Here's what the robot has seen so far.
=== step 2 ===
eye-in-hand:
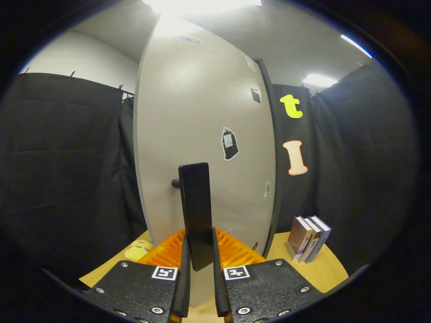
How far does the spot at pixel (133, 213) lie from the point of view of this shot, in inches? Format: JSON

{"result_in": 36.9}

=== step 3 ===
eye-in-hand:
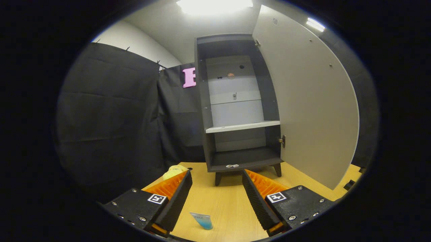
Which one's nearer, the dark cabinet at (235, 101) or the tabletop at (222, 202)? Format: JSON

{"result": "tabletop"}

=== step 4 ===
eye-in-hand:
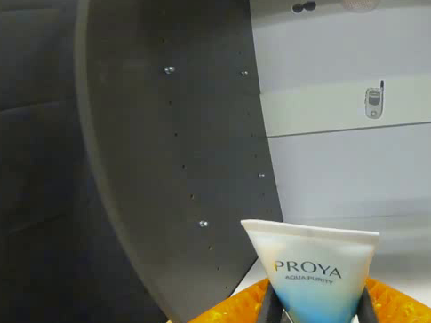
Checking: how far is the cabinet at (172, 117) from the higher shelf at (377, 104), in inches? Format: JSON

{"result_in": 10.7}

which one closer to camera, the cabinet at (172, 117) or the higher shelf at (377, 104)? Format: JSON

{"result": "cabinet"}

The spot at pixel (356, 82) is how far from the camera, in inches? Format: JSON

{"result_in": 13.8}

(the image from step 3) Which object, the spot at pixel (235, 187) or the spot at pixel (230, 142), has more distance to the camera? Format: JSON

{"result": "spot at pixel (230, 142)"}

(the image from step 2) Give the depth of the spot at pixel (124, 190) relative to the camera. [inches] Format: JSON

{"result_in": 37.4}

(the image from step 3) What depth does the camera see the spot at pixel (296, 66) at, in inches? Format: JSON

{"result_in": 9.1}

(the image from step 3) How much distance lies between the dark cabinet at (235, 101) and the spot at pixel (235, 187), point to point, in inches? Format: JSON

{"result_in": 23.0}

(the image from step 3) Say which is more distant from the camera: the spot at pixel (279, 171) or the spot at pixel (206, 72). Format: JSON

{"result": "spot at pixel (206, 72)"}

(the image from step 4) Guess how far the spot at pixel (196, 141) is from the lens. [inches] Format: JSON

{"result_in": 12.0}

